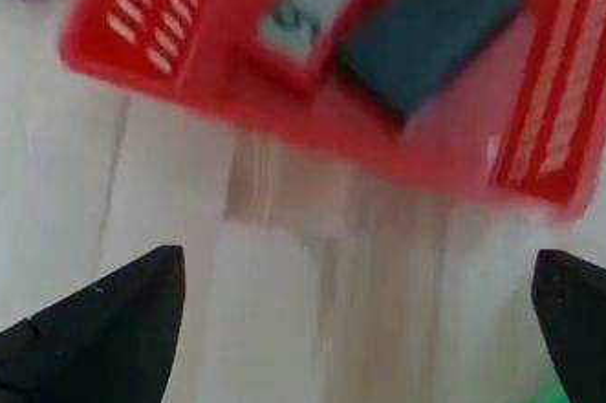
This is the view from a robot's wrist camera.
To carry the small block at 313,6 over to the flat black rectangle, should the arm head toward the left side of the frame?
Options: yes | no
no
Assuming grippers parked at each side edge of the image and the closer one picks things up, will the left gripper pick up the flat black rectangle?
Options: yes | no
no
